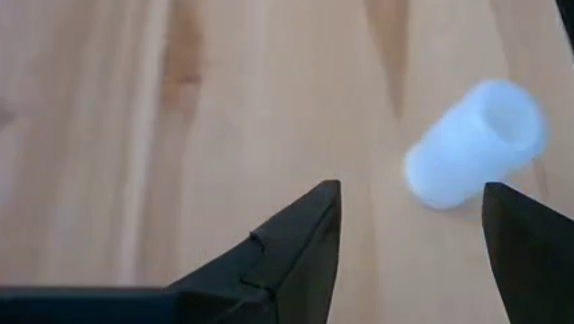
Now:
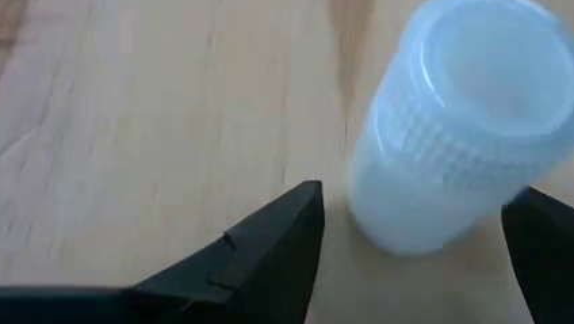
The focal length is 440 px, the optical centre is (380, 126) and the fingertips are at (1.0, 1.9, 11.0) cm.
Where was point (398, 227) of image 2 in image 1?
[435, 191]
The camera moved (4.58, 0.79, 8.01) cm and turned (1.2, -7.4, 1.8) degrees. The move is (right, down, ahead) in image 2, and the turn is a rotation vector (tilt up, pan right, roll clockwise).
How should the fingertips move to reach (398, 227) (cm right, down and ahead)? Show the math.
In image 1: (435, 191)
Lens distortion: small
Without the rotation = (435, 191) rotated by (-1.2, 7.4, -1.8) degrees = (497, 200)
Parallax in x = 497 − 398 = 99 px
Pixels from centre = 497 − 380 = 117 px
Depth = (focal length × move right − pixels from centre × move ahead) ÷ parallax = (440 × 4.58 − 117 × 8.01) ÷ 99 = (2015.2 − 937.17) ÷ 99 = 1078.03 ÷ 99 = 10.9 cm
Right of the camera = (x − centre x) × depth ÷ focal length = (398 − 380) × 10.9 ÷ 440 = 0.4 cm
Down from the camera = (y − centre y) × depth ÷ focal length = (227 − 126) × 10.9 ÷ 440 = 2.5 cm
From the fingertips = (right, down, depth) − fingertips = (0.4, 2.5, 10.9) − (1.0, 1.9, 11.0) = (-0.6, 0.6, -0.1) cm
Is that point where the fingertips would close? yes
